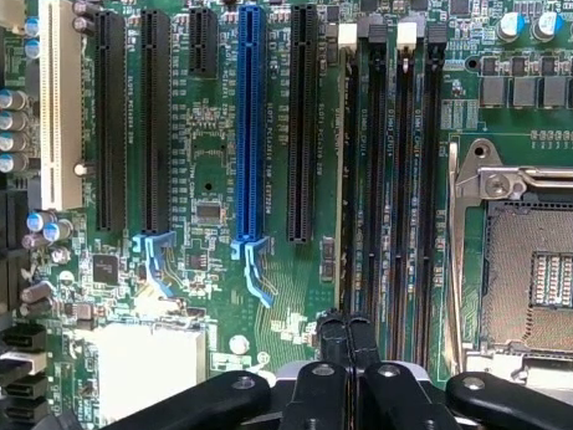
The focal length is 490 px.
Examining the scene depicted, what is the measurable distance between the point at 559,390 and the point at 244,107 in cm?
16.0

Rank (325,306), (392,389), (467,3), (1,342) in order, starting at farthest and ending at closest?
1. (1,342)
2. (325,306)
3. (467,3)
4. (392,389)

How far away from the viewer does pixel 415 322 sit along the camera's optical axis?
189mm

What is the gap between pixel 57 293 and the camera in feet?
0.74

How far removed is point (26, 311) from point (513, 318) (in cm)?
20.0

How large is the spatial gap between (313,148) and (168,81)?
0.219 ft

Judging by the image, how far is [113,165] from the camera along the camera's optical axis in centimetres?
20.4

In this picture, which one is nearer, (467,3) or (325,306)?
(467,3)

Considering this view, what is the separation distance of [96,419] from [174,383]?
0.05m

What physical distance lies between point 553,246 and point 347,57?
103 mm

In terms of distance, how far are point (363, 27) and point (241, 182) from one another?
7.5 centimetres

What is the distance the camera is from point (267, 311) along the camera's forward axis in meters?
0.20

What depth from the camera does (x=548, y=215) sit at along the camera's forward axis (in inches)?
6.89

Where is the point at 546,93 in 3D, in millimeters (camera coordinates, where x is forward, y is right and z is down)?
(166, 92, -43)

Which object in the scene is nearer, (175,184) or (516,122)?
(516,122)

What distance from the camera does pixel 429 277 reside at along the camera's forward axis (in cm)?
18.6

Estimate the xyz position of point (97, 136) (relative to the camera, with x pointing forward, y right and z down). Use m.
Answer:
(0.202, -0.078, -0.033)

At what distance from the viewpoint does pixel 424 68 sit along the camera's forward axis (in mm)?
175

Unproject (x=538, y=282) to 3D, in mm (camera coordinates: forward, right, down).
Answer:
(179, 94, 25)

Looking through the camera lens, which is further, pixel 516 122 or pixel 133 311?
pixel 133 311

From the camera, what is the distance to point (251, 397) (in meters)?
0.10

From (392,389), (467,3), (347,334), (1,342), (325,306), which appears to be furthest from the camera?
(1,342)

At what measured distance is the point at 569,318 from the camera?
178 mm
